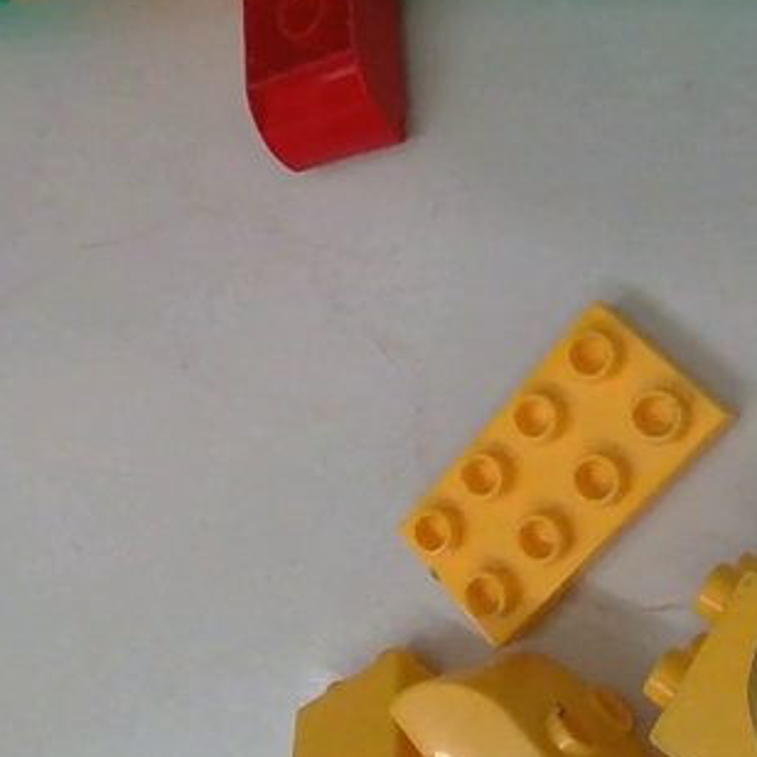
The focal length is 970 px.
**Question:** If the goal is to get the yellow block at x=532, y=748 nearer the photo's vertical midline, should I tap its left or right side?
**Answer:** right

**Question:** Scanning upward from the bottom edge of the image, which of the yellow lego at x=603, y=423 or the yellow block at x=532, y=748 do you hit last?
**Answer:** the yellow lego

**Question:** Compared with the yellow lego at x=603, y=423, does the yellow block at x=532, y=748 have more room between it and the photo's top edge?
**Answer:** yes

